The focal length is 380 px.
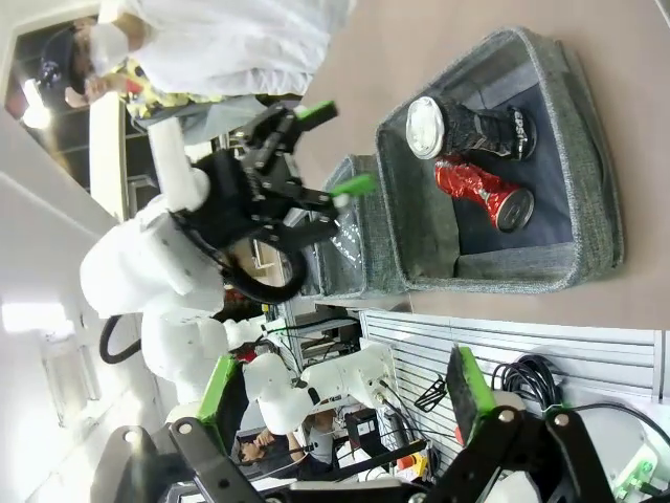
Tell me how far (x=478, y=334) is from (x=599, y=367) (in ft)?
0.93

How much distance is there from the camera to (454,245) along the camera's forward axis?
491 millimetres

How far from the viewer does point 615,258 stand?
26.3cm

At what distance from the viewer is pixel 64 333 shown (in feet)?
8.42

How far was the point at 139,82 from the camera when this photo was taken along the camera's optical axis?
1.24m

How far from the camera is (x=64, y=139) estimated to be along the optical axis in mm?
4860

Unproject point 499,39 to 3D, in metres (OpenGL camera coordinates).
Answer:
(0.140, 0.186, -0.265)

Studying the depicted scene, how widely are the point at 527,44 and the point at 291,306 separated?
7.438ft

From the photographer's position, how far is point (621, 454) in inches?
13.47

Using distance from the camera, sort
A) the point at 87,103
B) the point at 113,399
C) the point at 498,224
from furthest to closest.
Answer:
the point at 113,399 → the point at 87,103 → the point at 498,224

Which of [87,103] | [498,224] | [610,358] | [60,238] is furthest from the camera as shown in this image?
[60,238]

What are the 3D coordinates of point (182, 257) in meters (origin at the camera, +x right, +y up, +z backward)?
(-0.135, 0.001, -0.315)

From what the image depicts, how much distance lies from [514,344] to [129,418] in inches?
165.26

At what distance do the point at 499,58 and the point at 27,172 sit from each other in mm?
3389

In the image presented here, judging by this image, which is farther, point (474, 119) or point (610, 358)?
point (610, 358)

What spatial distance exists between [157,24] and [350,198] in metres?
0.89

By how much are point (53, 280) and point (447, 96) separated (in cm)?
340.5

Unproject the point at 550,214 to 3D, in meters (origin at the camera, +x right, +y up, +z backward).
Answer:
(0.215, 0.044, -0.338)

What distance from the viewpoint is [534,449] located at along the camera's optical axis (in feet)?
0.28

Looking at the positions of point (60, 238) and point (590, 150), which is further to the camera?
point (60, 238)

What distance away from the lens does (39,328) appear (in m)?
2.15

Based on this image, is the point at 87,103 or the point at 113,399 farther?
the point at 113,399

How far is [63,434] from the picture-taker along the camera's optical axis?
6.549 feet
